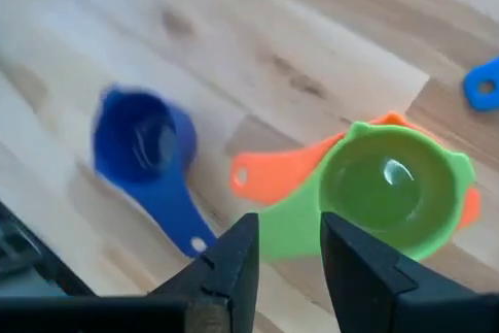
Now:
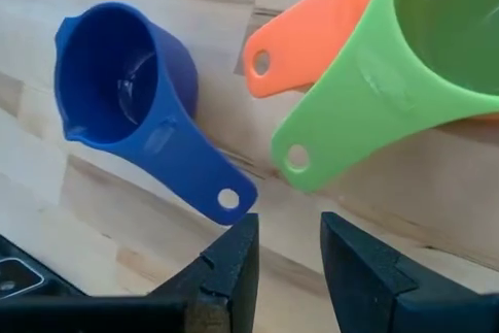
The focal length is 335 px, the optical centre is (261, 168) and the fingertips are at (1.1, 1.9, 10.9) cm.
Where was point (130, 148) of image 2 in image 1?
[139, 193]
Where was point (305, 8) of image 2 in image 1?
[278, 160]
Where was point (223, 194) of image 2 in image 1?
[196, 240]
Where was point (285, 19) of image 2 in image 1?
[265, 161]
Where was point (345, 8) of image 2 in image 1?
[300, 168]
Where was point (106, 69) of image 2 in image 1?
[130, 124]
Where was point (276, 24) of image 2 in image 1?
[258, 160]
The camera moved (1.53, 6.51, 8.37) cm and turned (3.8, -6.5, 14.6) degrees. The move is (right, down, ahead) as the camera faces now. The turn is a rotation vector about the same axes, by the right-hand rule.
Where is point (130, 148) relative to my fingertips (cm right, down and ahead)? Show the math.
Same point in image 1: (139, 193)
Lens distortion: small
Without the rotation = (139, 193) rotated by (-3.8, 6.5, -14.6) degrees = (192, 239)
Parallax in y = 239 - 148 = 91 px
Pixels from centre = 239 - 168 = 71 px
Depth = (focal length × move down - pixels from centre × move ahead) / parallax = (335 × 6.51 - 71 × 8.37) / 91 = (2180.85 - 594.27) / 91 = 1586.58 / 91 = 17.4 cm
Right of the camera = (x - centre x) × depth / focal length = (130 - 261) × 17.4 / 335 = -6.8 cm
Down from the camera = (y - centre y) × depth / focal length = (148 - 168) × 17.4 / 335 = -1.0 cm
From the fingertips = (right, down, depth) - fingertips = (-6.8, -1.0, 17.4) - (1.1, 1.9, 10.9) = (-7.9, -2.9, 6.5) cm
Between the fingers? no
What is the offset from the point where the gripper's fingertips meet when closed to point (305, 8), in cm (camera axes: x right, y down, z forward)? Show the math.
Same point in image 1: (278, 160)
Lens distortion: small
Without the rotation = (278, 160) rotated by (-3.8, 6.5, -14.6) degrees = (316, 173)
Parallax in y = 173 - 8 = 165 px
Pixels from centre = 173 - 168 = 5 px
Depth = (focal length × move down - pixels from centre × move ahead) / parallax = (335 × 6.51 - 5 × 8.37) / 165 = (2180.85 - 41.85) / 165 = 2139 / 165 = 13.0 cm
Right of the camera = (x - centre x) × depth / focal length = (305 - 261) × 13.0 / 335 = 1.7 cm
Down from the camera = (y - centre y) × depth / focal length = (8 - 168) × 13.0 / 335 = -6.2 cm
From the fingertips = (right, down, depth) - fingertips = (1.7, -6.2, 13.0) - (1.1, 1.9, 10.9) = (0.6, -8.1, 2.1) cm
Between the fingers? no
